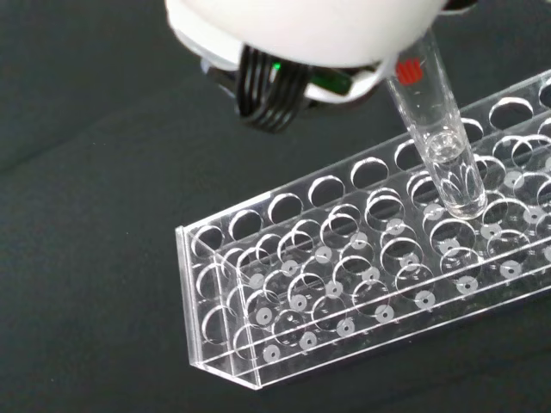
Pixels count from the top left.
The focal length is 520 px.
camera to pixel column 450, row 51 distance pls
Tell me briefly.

36.9 cm.

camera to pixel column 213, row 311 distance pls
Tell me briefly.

27.6 cm.

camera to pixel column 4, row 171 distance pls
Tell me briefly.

50.8 cm.

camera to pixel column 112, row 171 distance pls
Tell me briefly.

45.0 cm.

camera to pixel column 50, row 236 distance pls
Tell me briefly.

44.3 cm.

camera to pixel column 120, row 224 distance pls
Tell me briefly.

41.8 cm.

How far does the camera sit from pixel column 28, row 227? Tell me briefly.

45.8 cm from the camera.

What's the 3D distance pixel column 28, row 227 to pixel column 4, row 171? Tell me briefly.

Roughly 8.5 cm.

